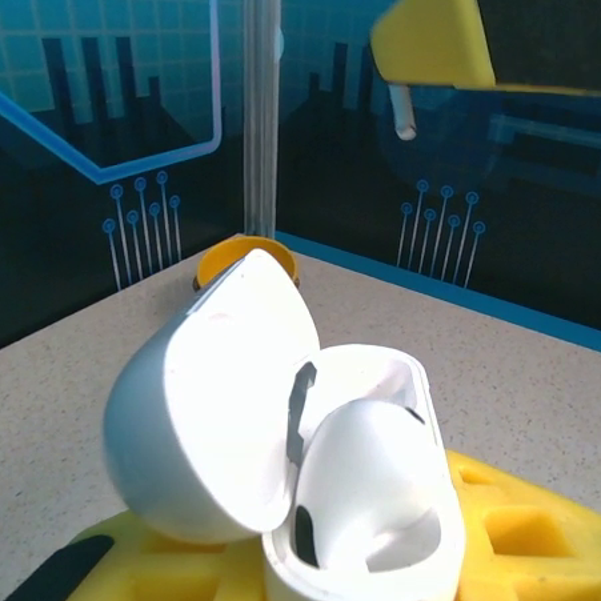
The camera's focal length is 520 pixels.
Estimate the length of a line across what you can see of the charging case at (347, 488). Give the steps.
Physical size ≈ 4.0 cm
Edges: (145, 345), (460, 569)
Size in pixels = √((460 − 145)² + (569 − 345)²) = 387 px
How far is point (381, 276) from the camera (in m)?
0.79
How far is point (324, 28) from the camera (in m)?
0.71
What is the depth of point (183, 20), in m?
0.64
